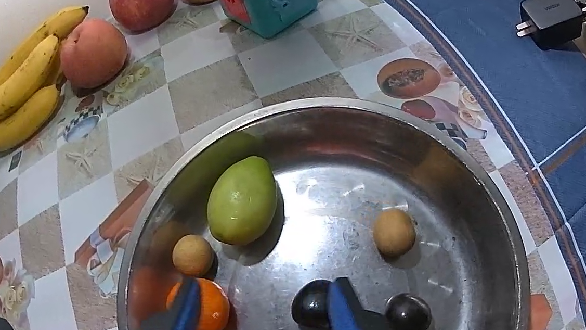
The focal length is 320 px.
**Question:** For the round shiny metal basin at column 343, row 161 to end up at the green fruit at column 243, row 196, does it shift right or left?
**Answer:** left

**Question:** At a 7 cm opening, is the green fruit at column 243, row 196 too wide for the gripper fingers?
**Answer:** no

